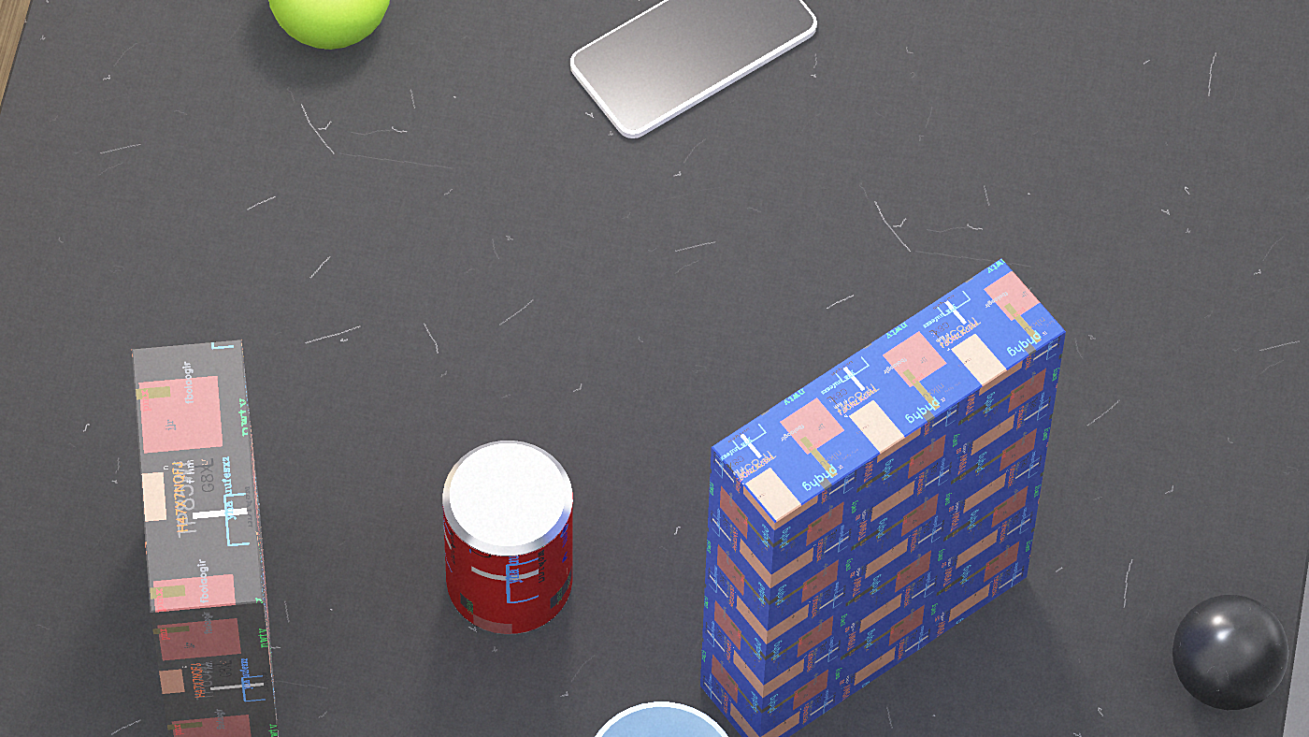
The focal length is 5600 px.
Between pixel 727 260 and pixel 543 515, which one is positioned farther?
pixel 727 260

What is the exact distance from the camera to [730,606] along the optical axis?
311.3 centimetres

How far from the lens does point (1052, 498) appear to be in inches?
130.31

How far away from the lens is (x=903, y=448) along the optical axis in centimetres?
300.2

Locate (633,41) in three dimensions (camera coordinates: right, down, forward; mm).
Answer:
(-13, -201, 3449)

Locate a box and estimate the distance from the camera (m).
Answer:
[877,505], 3.042 m

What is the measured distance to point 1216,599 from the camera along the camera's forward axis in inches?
126.60

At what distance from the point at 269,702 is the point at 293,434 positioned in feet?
0.731

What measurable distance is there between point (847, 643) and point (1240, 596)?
233mm

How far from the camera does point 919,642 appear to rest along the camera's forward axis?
3.251 m

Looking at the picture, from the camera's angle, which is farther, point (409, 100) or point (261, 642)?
point (409, 100)

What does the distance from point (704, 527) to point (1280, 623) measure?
344 millimetres

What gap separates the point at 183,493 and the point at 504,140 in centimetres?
43.6

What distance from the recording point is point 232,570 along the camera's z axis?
3055 millimetres

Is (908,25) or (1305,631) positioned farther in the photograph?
(1305,631)

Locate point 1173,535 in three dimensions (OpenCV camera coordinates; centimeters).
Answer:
(30.6, 9.8, 329.9)

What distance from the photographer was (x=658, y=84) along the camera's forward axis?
343.4cm

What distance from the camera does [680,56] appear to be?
3444 millimetres
